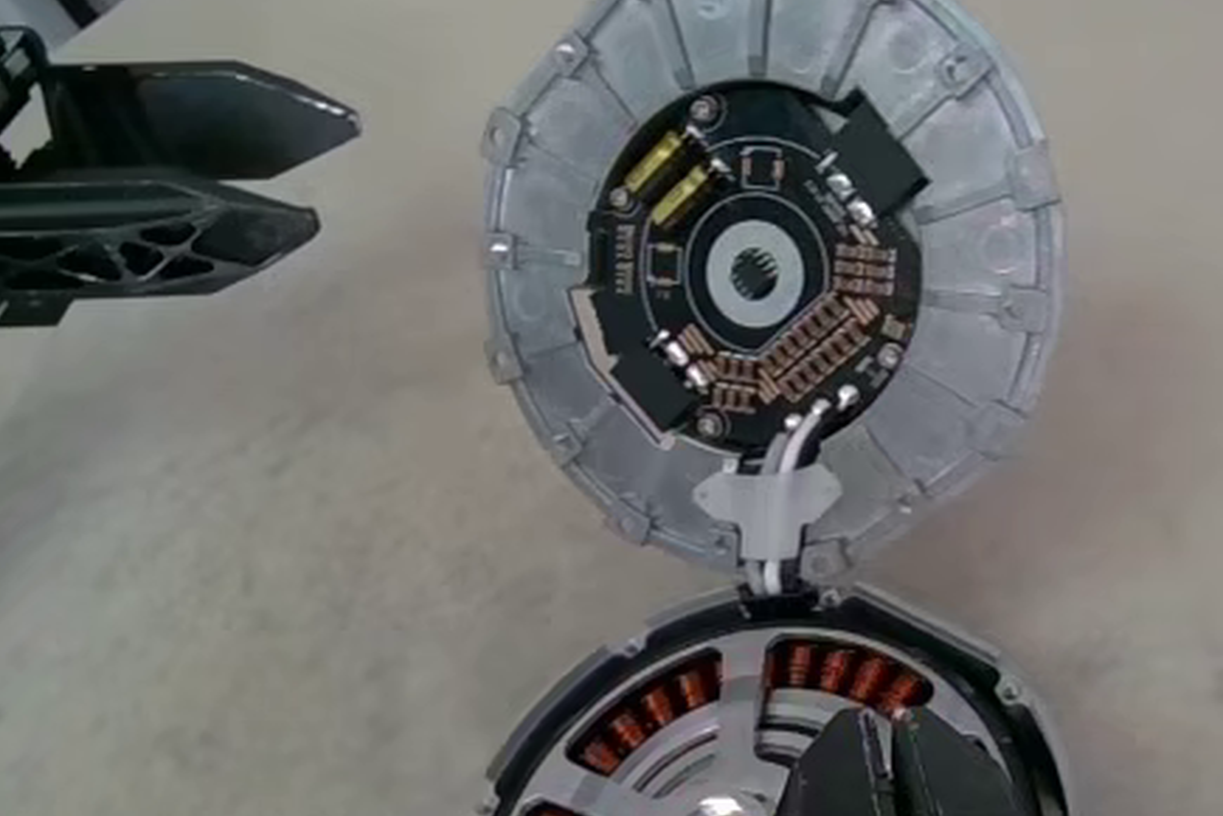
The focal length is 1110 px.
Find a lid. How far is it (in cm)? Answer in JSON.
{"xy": [780, 218], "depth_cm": 14.9}
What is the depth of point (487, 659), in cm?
22.5
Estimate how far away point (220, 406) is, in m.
0.33
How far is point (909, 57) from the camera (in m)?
0.14
